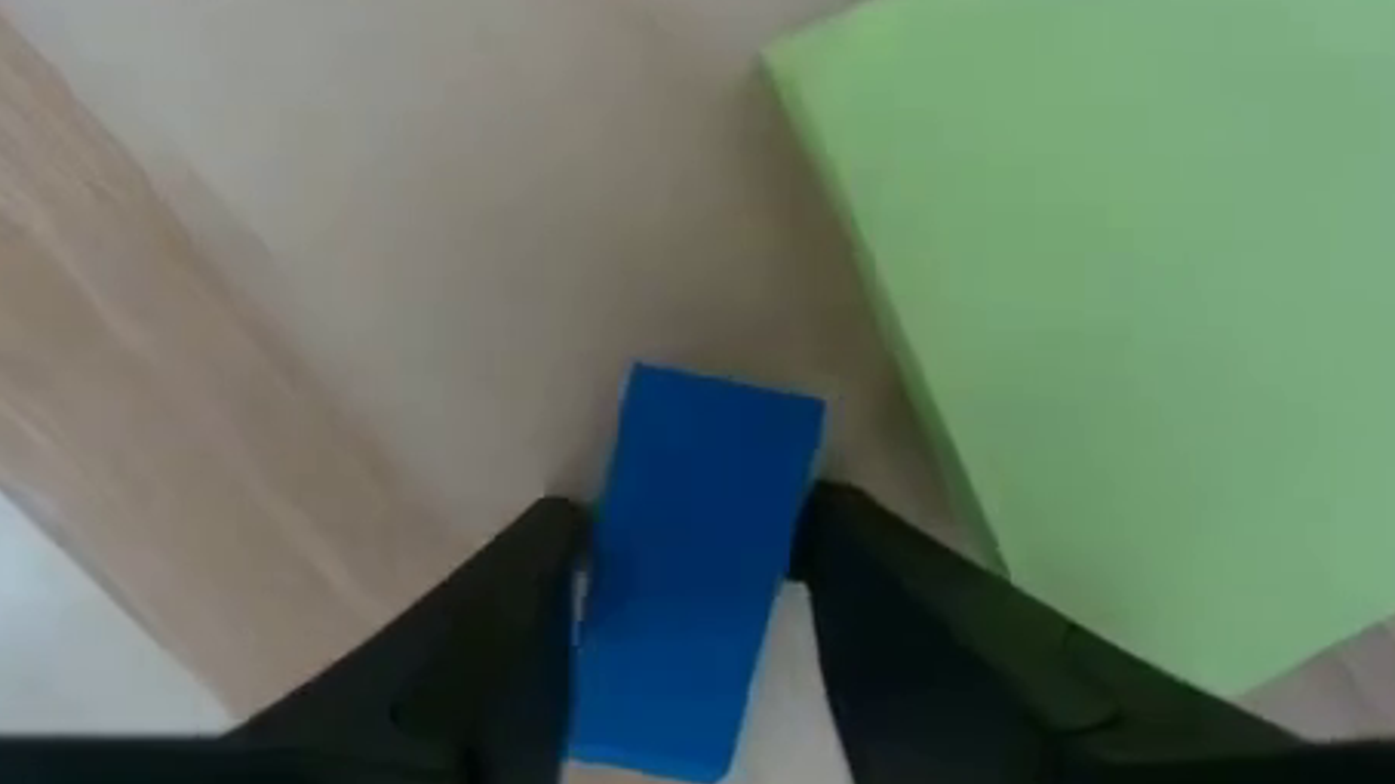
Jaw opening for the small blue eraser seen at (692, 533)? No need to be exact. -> 2 cm
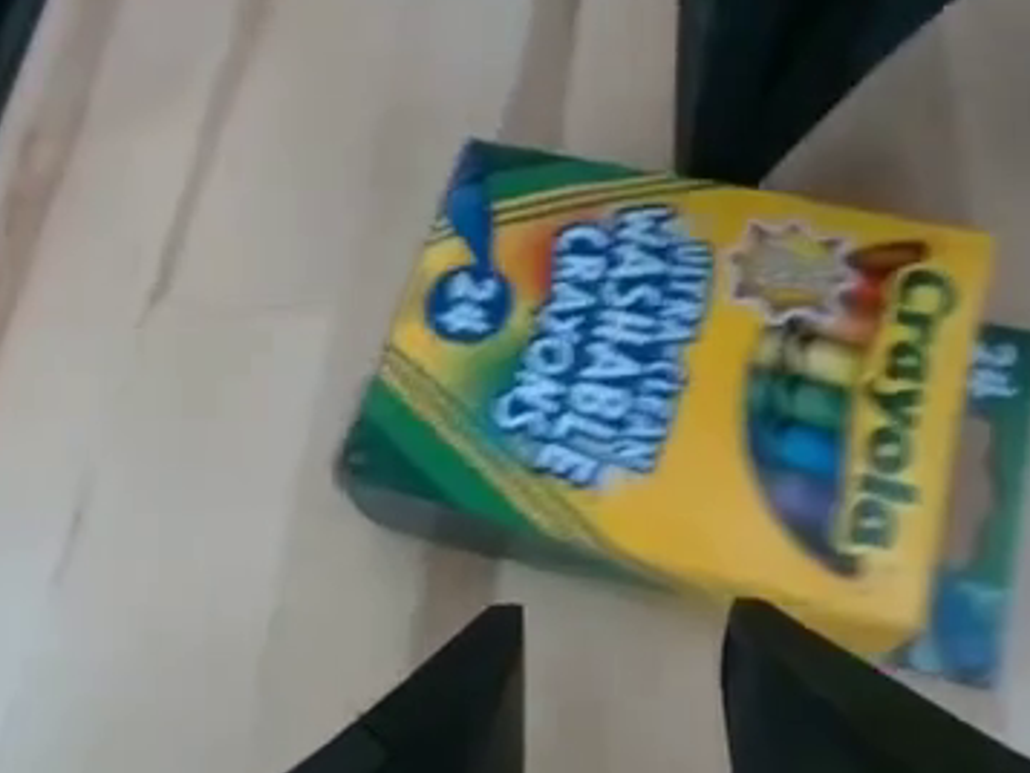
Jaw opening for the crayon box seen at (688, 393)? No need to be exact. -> 9 cm
